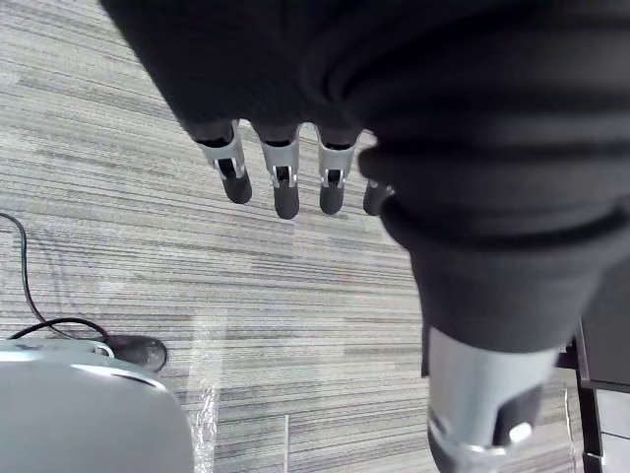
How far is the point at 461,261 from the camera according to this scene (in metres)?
0.07

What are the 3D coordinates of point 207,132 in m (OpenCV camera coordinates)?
(-0.042, -0.041, 0.108)

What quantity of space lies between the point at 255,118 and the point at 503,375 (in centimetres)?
9.4

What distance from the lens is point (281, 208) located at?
0.19 meters

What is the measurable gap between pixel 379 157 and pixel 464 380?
0.06m

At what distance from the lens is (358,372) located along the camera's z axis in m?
0.68

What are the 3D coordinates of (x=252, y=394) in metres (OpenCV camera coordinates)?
(-0.136, 0.288, 0.577)

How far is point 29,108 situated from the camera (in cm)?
48.7

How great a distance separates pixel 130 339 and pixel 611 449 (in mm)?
1423

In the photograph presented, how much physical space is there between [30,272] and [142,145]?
0.894ft

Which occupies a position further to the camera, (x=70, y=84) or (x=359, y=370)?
(x=359, y=370)

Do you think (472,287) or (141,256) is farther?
(141,256)

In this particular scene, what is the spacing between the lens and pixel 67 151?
502mm

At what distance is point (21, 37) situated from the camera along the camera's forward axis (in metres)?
0.49

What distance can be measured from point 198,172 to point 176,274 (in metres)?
0.20

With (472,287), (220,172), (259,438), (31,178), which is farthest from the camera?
(259,438)

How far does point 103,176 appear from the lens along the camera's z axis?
51.8cm

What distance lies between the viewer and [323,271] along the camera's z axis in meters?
0.67

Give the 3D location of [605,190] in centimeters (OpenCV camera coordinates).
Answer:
(4.6, -0.9, 4.8)

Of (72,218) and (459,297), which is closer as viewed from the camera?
(459,297)

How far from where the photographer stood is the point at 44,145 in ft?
1.61

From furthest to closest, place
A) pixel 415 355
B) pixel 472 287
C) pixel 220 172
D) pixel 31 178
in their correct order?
pixel 415 355
pixel 31 178
pixel 220 172
pixel 472 287

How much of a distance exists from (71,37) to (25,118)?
17.4 cm
